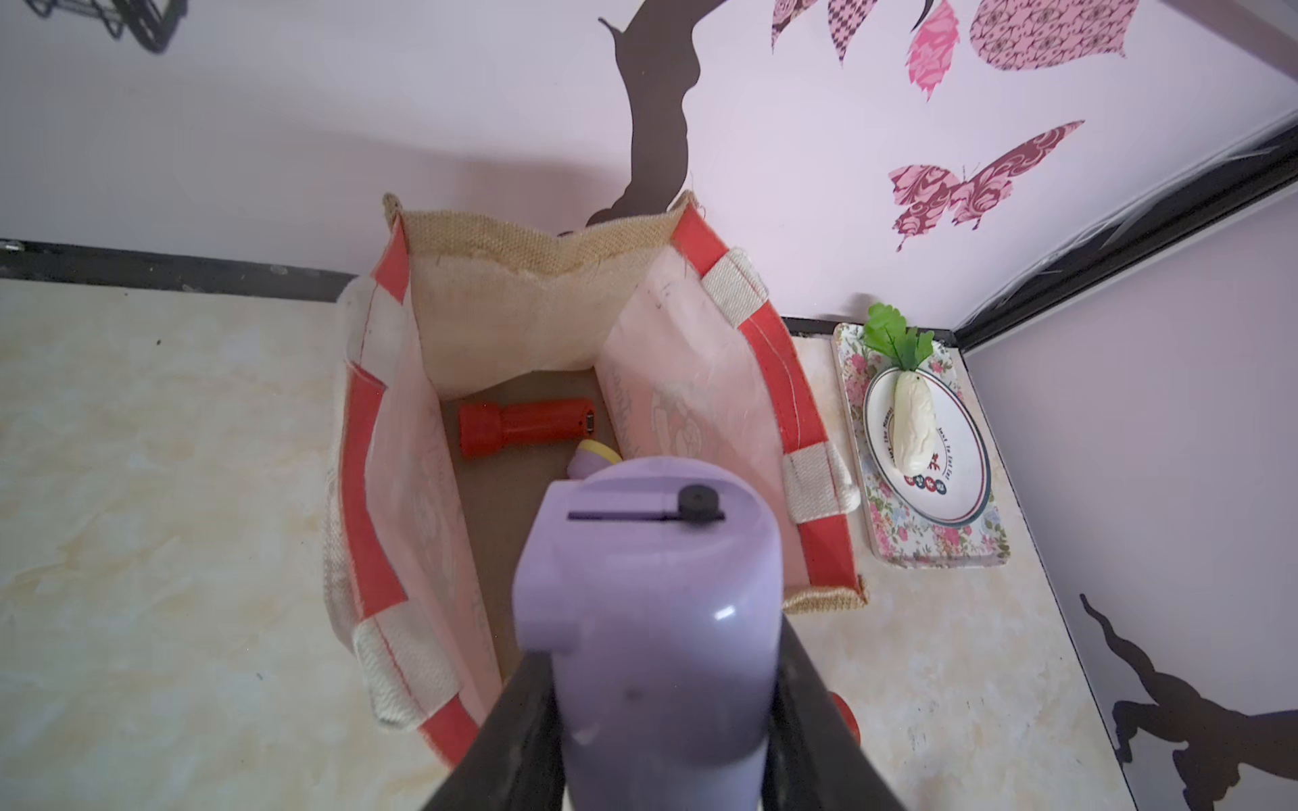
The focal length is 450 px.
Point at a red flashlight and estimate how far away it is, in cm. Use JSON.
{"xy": [551, 420], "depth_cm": 40.7}
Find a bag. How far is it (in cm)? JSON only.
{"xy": [489, 311], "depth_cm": 28.4}
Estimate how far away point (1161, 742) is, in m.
0.556
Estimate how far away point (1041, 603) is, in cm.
58.5
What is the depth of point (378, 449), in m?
0.198
